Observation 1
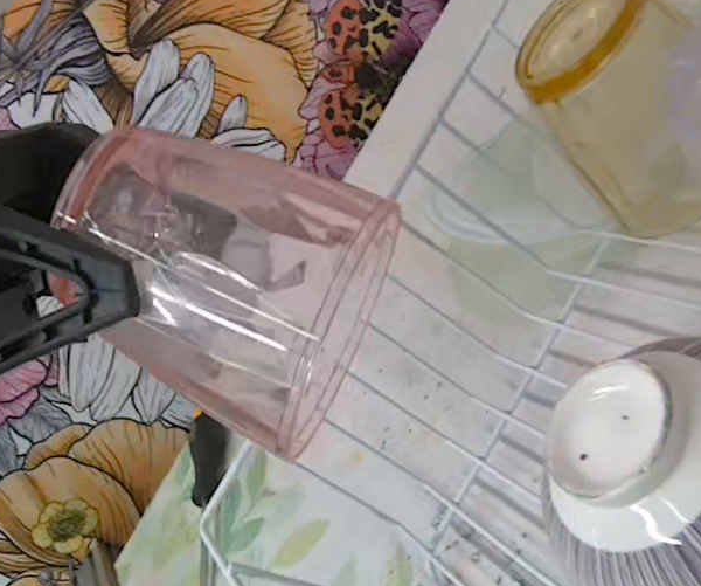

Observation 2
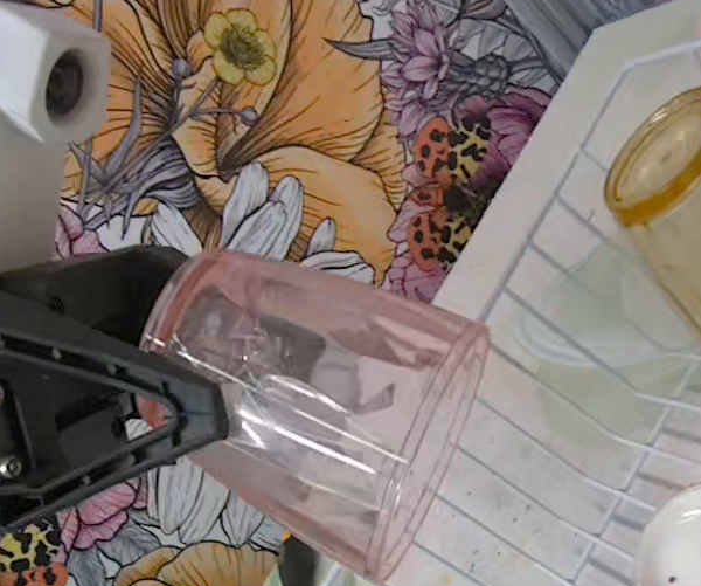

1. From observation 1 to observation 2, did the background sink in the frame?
yes
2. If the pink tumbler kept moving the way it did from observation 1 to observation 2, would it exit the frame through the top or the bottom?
the bottom
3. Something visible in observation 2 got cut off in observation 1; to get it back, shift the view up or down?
up
